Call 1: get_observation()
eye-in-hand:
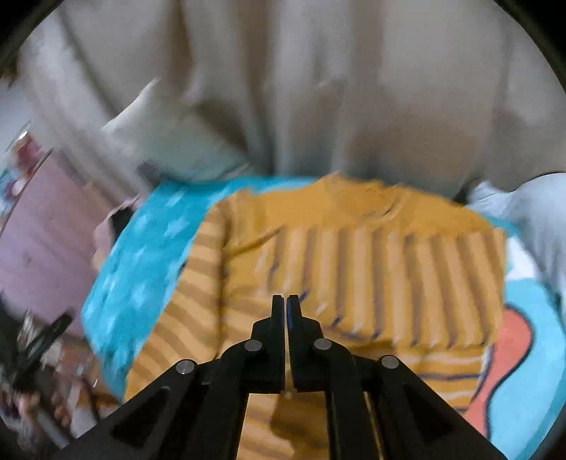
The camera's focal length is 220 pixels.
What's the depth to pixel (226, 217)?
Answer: about 0.322 m
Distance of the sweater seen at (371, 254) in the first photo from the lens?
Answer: about 0.231 m
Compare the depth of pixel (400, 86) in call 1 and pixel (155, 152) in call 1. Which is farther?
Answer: pixel (155, 152) in call 1
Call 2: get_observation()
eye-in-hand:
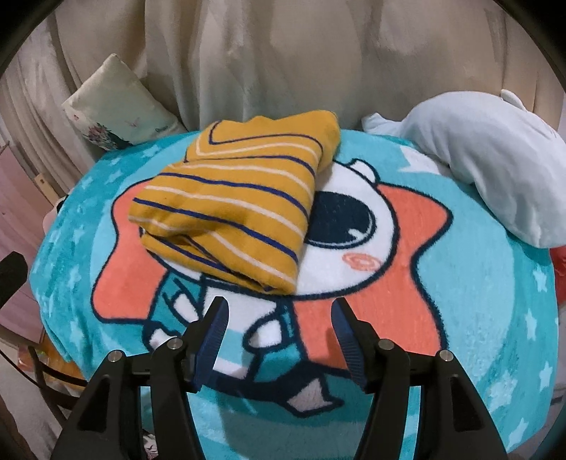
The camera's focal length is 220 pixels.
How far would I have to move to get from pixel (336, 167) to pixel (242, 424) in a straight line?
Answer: about 0.332 m
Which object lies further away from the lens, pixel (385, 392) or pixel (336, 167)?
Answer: pixel (336, 167)
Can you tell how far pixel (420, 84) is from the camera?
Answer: about 0.253 m
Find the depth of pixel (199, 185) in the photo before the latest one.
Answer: about 0.450 m
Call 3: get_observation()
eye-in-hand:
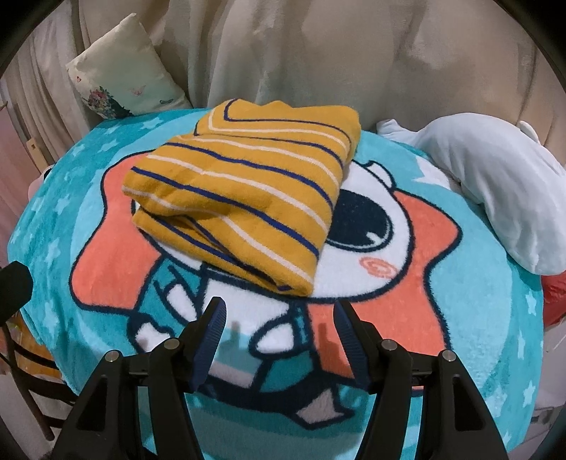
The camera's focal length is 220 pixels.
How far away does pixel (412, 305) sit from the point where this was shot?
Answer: about 0.178 m
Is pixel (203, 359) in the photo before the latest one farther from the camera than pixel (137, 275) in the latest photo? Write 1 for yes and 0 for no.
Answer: 0
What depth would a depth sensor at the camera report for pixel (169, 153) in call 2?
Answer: about 0.390 m
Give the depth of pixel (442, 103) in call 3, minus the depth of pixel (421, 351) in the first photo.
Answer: 0.104 m
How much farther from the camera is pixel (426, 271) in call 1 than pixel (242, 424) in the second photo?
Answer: 0.057 m
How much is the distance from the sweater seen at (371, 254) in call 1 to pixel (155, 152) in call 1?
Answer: about 0.394 m
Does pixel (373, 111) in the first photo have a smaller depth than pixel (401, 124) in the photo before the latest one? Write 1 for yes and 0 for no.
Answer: 1
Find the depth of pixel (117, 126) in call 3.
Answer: about 0.376 m
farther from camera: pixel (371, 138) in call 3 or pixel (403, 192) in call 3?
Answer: pixel (371, 138) in call 3
